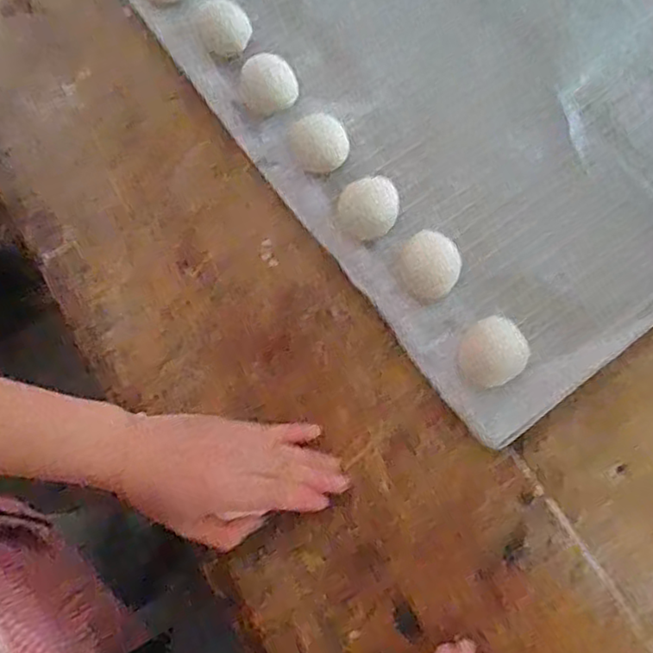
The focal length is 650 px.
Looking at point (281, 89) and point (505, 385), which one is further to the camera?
point (281, 89)

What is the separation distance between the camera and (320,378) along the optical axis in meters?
0.49

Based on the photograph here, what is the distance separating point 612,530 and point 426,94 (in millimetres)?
360

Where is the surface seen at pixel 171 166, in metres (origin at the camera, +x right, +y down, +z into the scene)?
(-0.127, -0.131, 0.533)

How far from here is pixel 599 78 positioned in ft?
1.71

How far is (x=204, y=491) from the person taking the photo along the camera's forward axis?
429 millimetres

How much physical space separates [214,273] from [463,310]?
19.6 centimetres

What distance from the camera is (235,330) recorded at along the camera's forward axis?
1.662ft

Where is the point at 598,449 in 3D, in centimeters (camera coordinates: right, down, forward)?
(19.4, 8.8, 46.3)

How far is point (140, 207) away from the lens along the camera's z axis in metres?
0.53

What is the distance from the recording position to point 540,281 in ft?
1.55

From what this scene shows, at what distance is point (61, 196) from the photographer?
54.0 centimetres

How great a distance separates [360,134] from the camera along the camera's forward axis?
0.50 m

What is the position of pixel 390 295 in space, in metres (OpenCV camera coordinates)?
(0.047, -0.023, 0.482)

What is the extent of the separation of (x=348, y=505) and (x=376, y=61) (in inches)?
13.94

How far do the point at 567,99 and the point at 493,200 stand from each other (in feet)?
0.36

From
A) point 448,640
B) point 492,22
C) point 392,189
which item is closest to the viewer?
point 448,640

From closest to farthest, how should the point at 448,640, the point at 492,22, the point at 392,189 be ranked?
the point at 448,640
the point at 392,189
the point at 492,22

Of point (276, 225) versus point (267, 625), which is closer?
point (267, 625)

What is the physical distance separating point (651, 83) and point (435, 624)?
0.45 metres

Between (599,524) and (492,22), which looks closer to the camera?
(599,524)

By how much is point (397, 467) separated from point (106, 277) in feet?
0.88

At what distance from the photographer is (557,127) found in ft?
1.68
